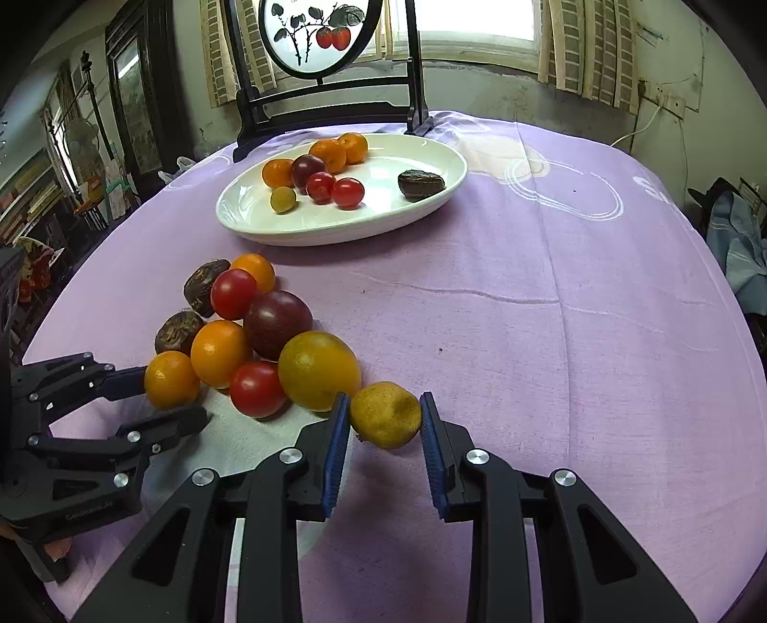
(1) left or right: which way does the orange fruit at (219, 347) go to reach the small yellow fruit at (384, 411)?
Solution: Right
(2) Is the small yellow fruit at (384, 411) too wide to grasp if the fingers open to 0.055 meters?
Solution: No
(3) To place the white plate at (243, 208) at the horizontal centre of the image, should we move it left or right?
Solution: Right
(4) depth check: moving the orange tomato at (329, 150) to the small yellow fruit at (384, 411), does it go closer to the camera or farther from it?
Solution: Closer
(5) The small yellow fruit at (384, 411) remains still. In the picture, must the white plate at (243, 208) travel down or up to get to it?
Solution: Down
